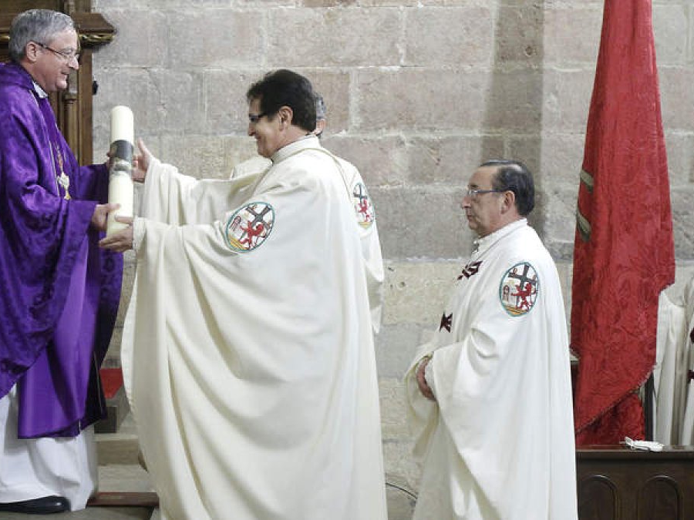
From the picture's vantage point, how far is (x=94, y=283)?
452 cm

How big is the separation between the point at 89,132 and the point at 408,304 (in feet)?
7.19

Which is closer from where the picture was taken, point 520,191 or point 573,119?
point 520,191

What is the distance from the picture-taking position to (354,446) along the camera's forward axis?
4.22 meters

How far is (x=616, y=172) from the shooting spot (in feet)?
19.8

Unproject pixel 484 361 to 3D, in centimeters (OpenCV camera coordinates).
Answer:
(50, 37, 413)

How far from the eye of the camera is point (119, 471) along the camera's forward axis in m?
5.42

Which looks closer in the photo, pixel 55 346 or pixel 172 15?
pixel 55 346

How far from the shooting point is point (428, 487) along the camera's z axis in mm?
4340

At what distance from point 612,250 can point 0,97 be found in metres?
3.25

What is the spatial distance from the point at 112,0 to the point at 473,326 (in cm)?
377

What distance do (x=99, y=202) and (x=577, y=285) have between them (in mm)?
2699

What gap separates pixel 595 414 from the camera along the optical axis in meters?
5.88

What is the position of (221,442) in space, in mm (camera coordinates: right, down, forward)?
(-451, 659, 4091)

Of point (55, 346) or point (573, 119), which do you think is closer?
point (55, 346)

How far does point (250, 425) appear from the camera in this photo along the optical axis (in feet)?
13.5

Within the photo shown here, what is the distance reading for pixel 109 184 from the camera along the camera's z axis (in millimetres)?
4210

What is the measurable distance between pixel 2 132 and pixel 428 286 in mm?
3200

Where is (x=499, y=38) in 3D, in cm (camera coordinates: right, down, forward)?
(94, -136, 696)

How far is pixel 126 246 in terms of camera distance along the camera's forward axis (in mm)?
4095

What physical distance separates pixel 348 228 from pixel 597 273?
86.9 inches
